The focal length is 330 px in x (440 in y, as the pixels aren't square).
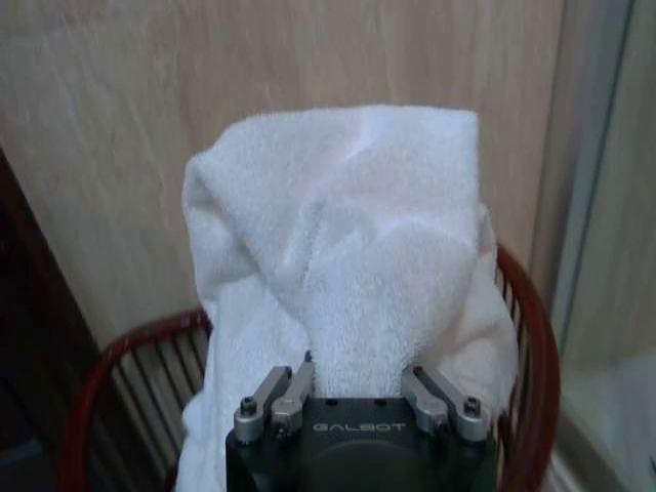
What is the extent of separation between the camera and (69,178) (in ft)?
0.884

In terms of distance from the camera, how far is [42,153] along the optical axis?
25.9 centimetres

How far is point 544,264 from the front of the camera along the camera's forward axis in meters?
0.376

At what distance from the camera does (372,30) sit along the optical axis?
275 mm

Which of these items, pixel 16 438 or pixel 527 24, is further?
pixel 16 438

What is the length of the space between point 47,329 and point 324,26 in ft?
1.019

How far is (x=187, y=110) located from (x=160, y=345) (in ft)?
0.586

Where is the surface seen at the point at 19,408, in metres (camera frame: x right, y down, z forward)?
(-0.436, 0.170, 0.453)

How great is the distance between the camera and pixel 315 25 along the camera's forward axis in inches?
10.46

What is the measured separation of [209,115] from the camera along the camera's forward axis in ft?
0.897

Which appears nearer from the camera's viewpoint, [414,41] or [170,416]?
[414,41]

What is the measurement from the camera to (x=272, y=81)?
273 mm

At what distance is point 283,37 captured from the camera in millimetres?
264

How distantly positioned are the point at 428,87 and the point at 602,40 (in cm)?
14.9

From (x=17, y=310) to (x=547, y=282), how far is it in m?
0.528

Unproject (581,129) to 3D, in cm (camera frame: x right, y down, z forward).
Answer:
(23.9, -8.4, 30.9)

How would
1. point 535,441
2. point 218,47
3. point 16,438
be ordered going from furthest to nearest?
point 16,438
point 218,47
point 535,441
